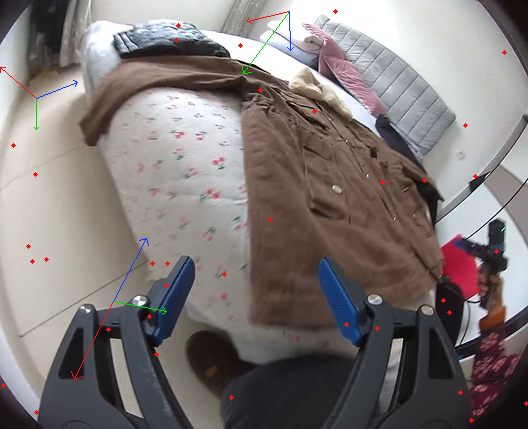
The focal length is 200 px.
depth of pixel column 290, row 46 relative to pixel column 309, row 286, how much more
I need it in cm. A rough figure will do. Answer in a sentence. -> I'd say 117 centimeters.
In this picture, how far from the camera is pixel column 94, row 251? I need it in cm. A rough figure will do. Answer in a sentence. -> The camera is 48 centimeters from pixel column 94, row 251.
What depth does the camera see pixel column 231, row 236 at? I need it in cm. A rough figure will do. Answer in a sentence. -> I'd say 18 centimeters.
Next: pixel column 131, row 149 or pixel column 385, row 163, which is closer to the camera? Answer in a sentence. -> Pixel column 131, row 149 is the nearer one.
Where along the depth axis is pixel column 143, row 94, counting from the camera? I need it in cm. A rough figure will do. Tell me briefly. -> Somewhere near 24 centimeters.
